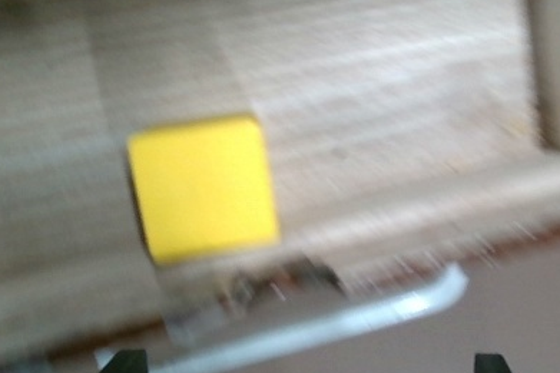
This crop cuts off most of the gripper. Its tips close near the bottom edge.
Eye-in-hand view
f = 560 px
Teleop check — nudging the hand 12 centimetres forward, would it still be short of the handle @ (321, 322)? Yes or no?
No.
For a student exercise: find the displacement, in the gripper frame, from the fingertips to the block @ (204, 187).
5.0 centimetres to the left, 4.3 centimetres up, 7.1 centimetres forward.
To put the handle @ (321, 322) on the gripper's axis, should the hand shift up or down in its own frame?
Down.
